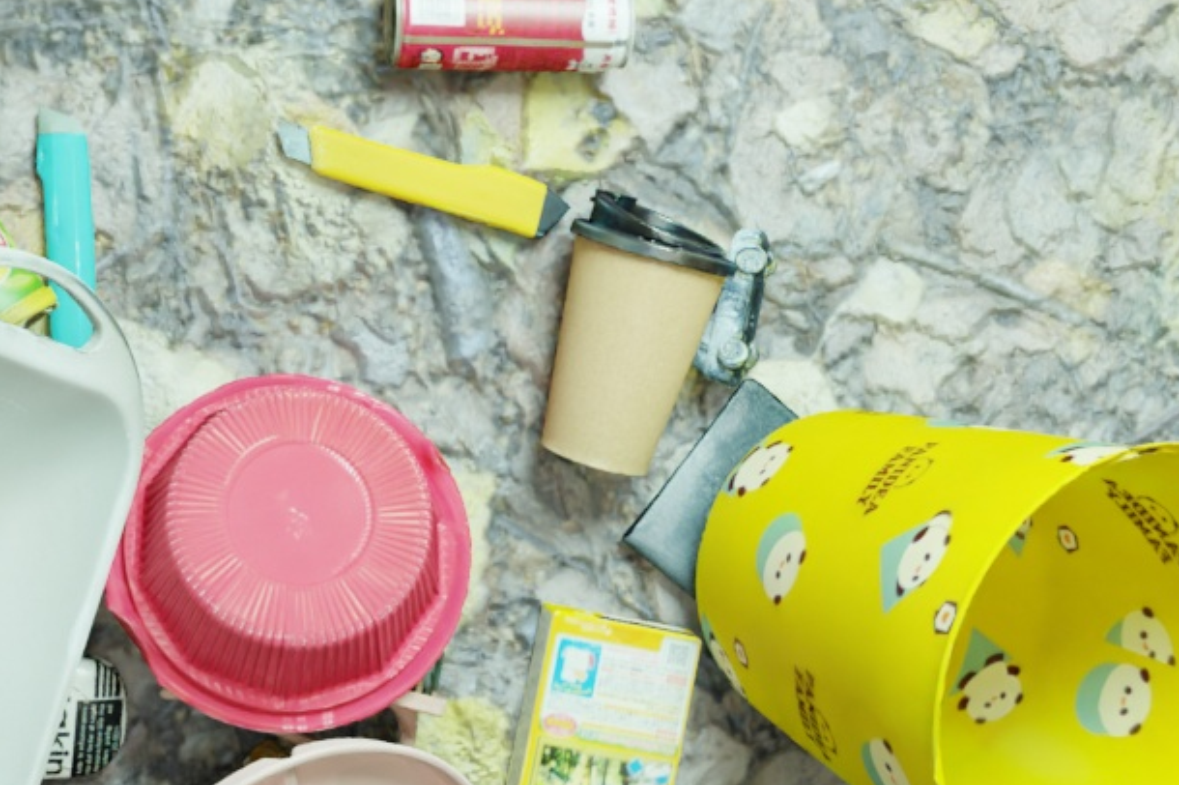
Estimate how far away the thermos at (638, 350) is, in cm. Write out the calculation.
Opposite edges: (666, 217), (562, 459)
Physical size across the view ≈ 14.3 cm
Apparent size = sqrt((666 - 562)^2 + (459 - 217)^2) = 263 px
Focal length ≈ 1770 px
Depth = focal length * physical size / apparent size = 1770 * 14.3 / 263 = 96.2 cm
